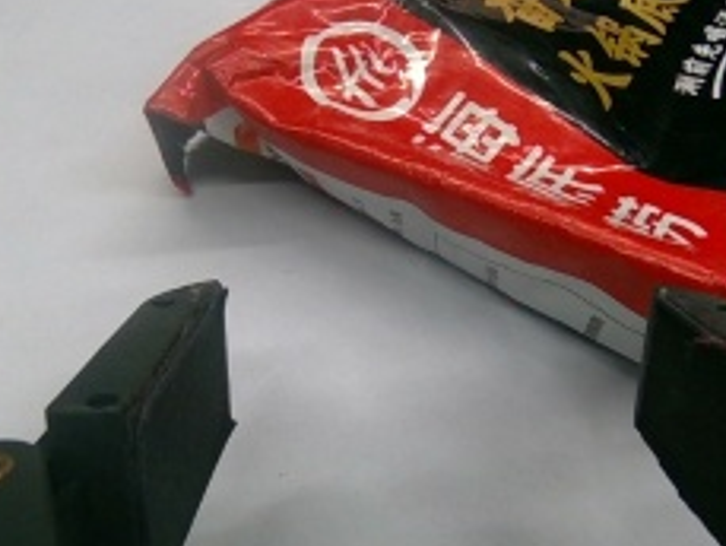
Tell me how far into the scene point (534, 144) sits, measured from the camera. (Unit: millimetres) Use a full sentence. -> Point (534, 144) lies at roughly 144 mm from the camera.
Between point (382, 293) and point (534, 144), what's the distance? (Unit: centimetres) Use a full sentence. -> The distance of point (382, 293) from point (534, 144) is about 4.4 cm.
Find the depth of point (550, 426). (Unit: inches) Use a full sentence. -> The depth of point (550, 426) is 4.9 in.
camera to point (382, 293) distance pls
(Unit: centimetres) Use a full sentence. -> Relative to the camera, point (382, 293) sits at a depth of 14.6 cm.
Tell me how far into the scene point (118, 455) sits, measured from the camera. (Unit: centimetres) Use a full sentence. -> Point (118, 455) sits 6.5 cm from the camera.
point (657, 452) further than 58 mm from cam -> yes
